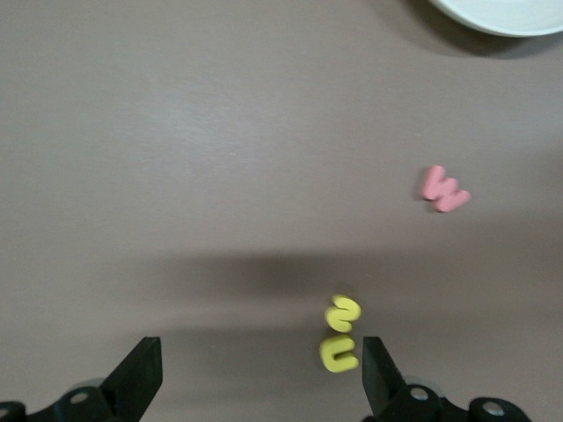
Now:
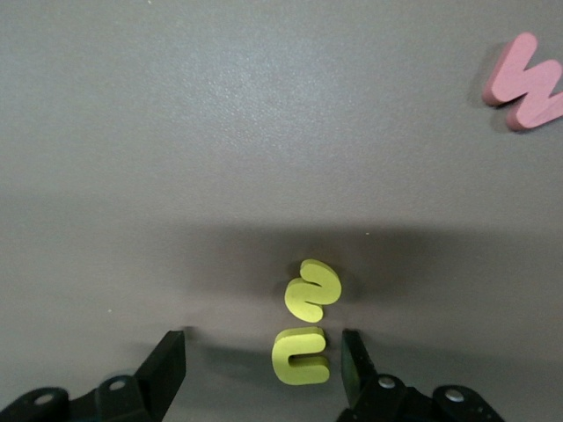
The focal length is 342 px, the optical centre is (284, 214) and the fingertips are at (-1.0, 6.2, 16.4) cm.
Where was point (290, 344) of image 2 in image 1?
[333, 347]
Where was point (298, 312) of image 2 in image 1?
[335, 326]
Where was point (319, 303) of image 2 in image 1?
[348, 320]
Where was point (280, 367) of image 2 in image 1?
[327, 361]
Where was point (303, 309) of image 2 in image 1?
[338, 324]
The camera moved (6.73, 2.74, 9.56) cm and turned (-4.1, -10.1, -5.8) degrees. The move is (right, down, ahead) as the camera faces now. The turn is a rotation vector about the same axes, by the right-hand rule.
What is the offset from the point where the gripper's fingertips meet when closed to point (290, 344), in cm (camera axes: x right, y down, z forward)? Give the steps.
In image 1: (333, 347)
Lens distortion: small
With the camera's turn undone = (333, 347) rotated by (4.1, 10.1, 5.8) degrees = (382, 331)
Disparity in x = 382 - 290 = 92 px
Pixels from centre = 382 - 284 = 98 px
Depth = (focal length * move right - pixels from centre * move ahead) / disparity = (342 * 6.73 - 98 * 9.56) / 92 = (2301.66 - 936.88) / 92 = 1364.78 / 92 = 14.8 cm
Right of the camera = (x - centre x) * depth / focal length = (290 - 284) * 14.8 / 342 = 0.3 cm
Down from the camera = (y - centre y) * depth / focal length = (344 - 214) * 14.8 / 342 = 5.6 cm
From the fingertips = (right, down, depth) - fingertips = (0.3, 5.6, 14.8) - (-1.0, 6.2, 16.4) = (1.3, -0.6, -1.6) cm
Between the fingers? yes
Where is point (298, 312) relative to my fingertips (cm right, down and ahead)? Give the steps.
In image 1: (335, 326)
Lens distortion: small
With the camera's turn undone = (335, 326) rotated by (4.1, 10.1, 5.8) degrees = (386, 311)
Disparity in x = 386 - 298 = 88 px
Pixels from centre = 386 - 284 = 102 px
Depth = (focal length * move right - pixels from centre * move ahead) / disparity = (342 * 6.73 - 102 * 9.56) / 88 = (2301.66 - 975.12) / 88 = 1326.54 / 88 = 15.1 cm
Right of the camera = (x - centre x) * depth / focal length = (298 - 284) * 15.1 / 342 = 0.6 cm
Down from the camera = (y - centre y) * depth / focal length = (312 - 214) * 15.1 / 342 = 4.3 cm
From the fingertips = (right, down, depth) - fingertips = (0.6, 4.3, 15.1) - (-1.0, 6.2, 16.4) = (1.6, -1.9, -1.3) cm
Between the fingers? no
